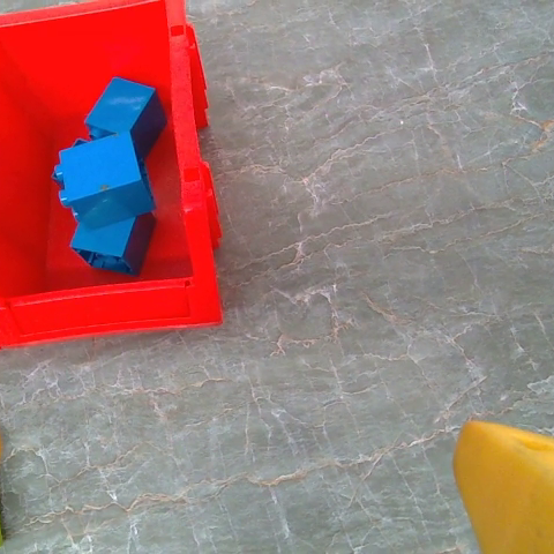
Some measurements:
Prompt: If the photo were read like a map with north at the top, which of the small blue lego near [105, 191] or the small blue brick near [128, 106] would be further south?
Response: The small blue lego

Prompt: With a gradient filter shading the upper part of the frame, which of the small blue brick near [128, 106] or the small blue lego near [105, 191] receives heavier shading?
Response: The small blue brick

